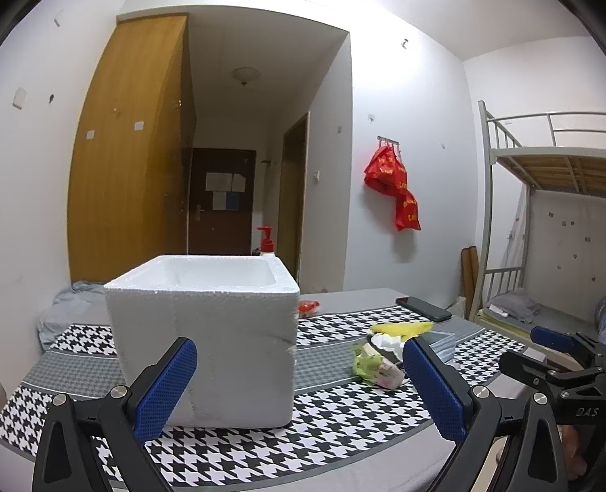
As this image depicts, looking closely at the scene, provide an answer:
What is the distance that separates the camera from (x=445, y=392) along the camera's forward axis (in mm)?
66

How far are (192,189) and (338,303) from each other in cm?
359.3

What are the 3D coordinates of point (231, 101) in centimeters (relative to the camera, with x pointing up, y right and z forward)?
(204.2, -97.2, 296.0)

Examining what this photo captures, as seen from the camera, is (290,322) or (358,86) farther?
(358,86)

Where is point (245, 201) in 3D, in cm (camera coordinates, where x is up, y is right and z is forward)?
(72.0, -91.4, 388.5)

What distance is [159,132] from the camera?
1368 millimetres

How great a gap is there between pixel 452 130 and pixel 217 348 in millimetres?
2558

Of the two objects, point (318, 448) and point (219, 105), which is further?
point (219, 105)

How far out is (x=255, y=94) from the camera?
108.86 inches

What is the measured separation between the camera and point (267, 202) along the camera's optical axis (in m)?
3.661

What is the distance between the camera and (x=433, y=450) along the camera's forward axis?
16.7 cm

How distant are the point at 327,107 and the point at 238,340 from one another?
82.13 inches

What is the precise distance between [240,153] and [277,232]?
1.683m

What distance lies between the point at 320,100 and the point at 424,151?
1.012 metres

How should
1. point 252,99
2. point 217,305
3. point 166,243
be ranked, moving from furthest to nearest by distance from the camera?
point 252,99 → point 166,243 → point 217,305

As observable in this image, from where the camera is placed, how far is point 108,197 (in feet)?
3.697

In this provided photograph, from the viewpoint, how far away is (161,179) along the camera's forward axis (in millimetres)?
1635

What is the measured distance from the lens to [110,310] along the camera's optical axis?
0.163m

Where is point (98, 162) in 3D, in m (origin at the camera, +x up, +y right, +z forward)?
(0.546, -1.232, 1.066)

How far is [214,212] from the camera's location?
373.2 centimetres

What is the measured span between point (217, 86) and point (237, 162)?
4.684 feet

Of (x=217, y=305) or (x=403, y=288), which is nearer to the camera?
(x=217, y=305)

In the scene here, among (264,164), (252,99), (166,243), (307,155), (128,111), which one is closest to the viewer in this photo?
(128,111)
